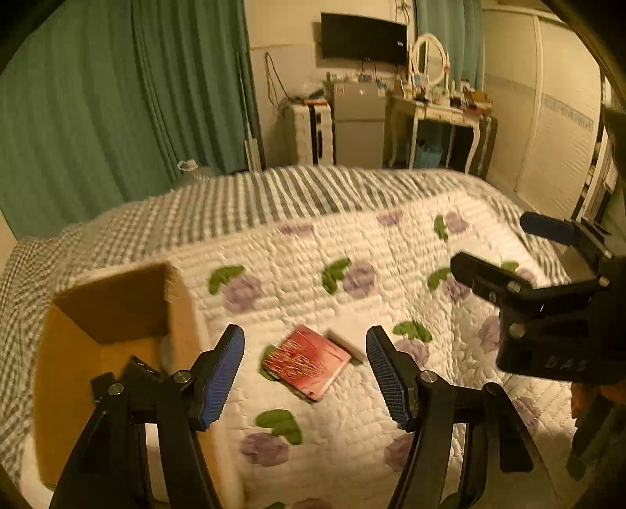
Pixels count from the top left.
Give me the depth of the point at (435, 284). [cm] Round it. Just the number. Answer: 28
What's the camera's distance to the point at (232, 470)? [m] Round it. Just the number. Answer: 0.16
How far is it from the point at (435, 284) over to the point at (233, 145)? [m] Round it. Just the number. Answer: 2.09
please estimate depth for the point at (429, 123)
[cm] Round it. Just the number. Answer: 169
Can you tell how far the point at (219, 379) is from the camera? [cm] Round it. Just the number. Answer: 8
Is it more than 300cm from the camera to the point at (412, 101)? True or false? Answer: False
